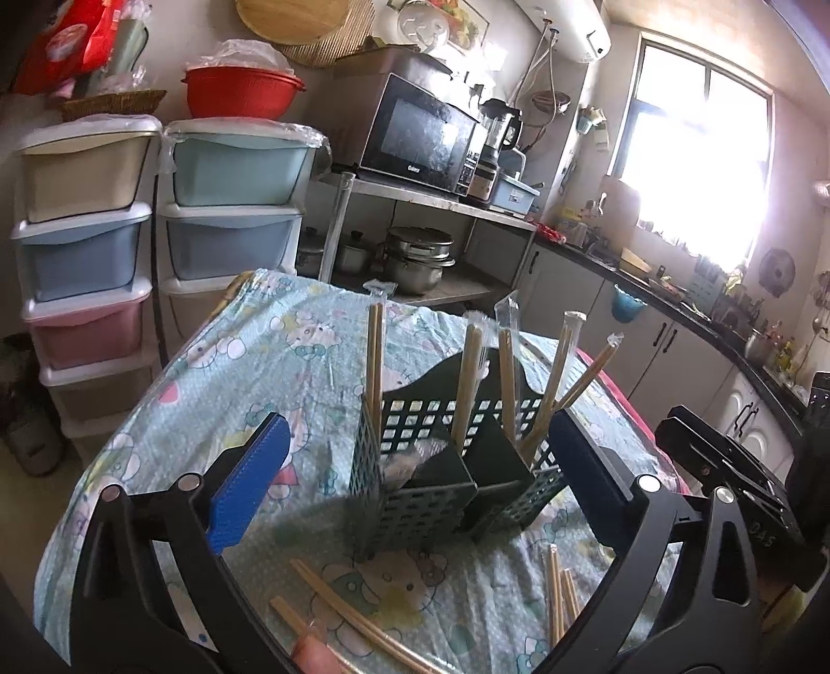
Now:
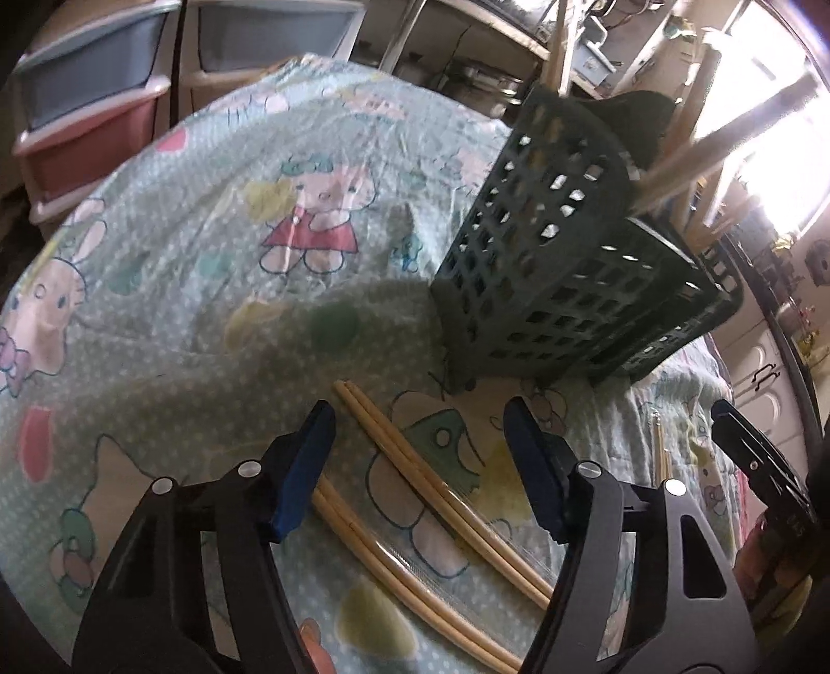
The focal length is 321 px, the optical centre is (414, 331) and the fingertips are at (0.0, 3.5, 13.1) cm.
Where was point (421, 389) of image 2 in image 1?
[339, 562]
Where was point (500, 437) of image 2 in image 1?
[391, 584]
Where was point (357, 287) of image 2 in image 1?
[296, 511]
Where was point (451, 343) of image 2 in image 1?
[356, 534]
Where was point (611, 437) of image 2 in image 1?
[494, 574]
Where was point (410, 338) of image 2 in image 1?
[329, 536]
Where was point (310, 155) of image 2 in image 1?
[263, 405]
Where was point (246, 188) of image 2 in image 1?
[225, 440]
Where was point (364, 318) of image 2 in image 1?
[301, 529]
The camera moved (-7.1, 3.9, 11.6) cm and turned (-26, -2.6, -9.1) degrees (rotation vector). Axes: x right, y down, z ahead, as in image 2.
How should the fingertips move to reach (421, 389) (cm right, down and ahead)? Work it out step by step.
Same point in image 1: (339, 562)
Lens distortion: too large to triangulate
Depth by eye ≈ 13.7 cm
Right of the camera = (x − centre x) × depth ÷ focal length = (421 − 414) × 13.7 ÷ 321 = 0.3 cm
Down from the camera = (y − centre y) × depth ÷ focal length = (389 − 331) × 13.7 ÷ 321 = 2.5 cm
Offset = (right, down, depth) − fingertips = (0.3, 2.5, 13.7) − (0.0, 3.5, 13.1) = (0.3, -1.0, 0.6) cm
If I closed now, would that point be between the fingertips? maybe
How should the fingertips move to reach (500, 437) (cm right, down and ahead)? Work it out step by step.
Same point in image 1: (391, 584)
Lens distortion: too large to triangulate
Depth by eye ≈ 14.0 cm
Right of the camera ≈ 4.0 cm
Down from the camera ≈ 5.0 cm
Offset = (right, down, depth) − fingertips = (4.0, 5.0, 14.0) − (0.0, 3.5, 13.1) = (4.0, 1.5, 0.9) cm
If I closed now, would that point be between the fingertips? maybe
